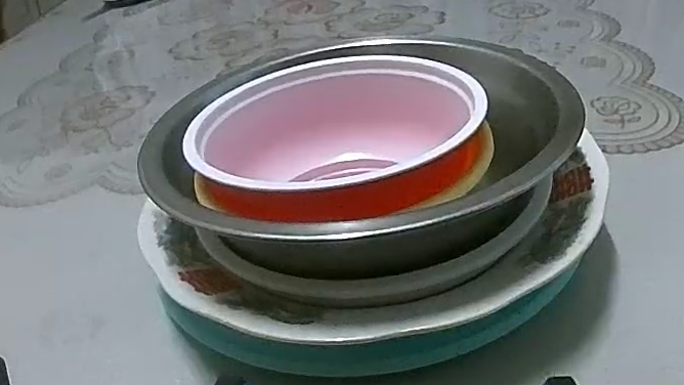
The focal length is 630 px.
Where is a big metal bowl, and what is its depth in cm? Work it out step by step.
Pixel: (536, 113)
Opposite edges: (150, 197), (584, 119)
Size in pixels = √((584 - 150)² + (197 - 119)²) = 441 px
Real size ≈ 16.1 cm
Distance = focal length × real size / size in pixels = 630 × 16.1 / 441 = 23.0 cm
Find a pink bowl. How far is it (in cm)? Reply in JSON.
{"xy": [353, 118], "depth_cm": 28.6}
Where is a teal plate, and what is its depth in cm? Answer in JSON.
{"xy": [427, 348], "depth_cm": 21.2}
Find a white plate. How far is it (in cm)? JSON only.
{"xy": [569, 223], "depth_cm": 22.8}
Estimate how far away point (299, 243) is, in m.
0.189
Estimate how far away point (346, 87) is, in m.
0.283
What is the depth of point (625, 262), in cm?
26.4
